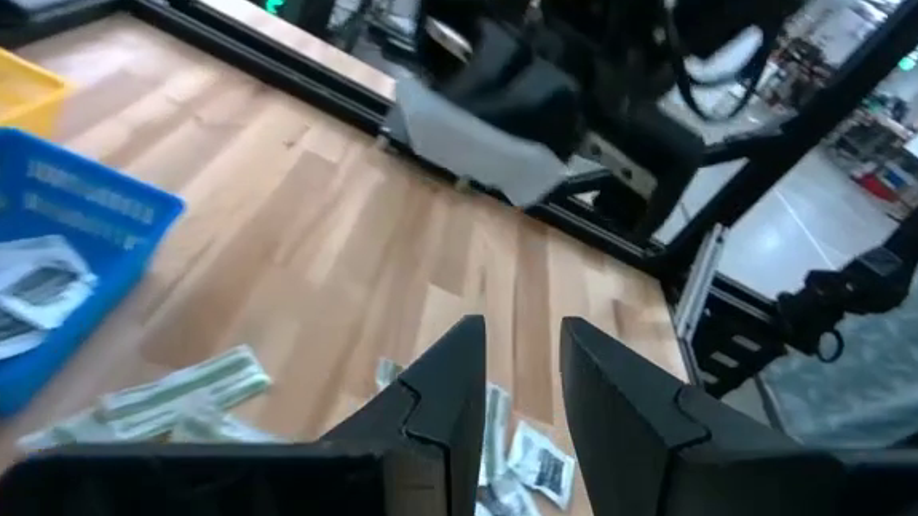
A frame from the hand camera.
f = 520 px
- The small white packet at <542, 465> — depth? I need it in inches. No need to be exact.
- 15 in
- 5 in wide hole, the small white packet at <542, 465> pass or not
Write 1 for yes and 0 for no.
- 1
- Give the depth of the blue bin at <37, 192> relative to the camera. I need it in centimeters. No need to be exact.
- 33 cm
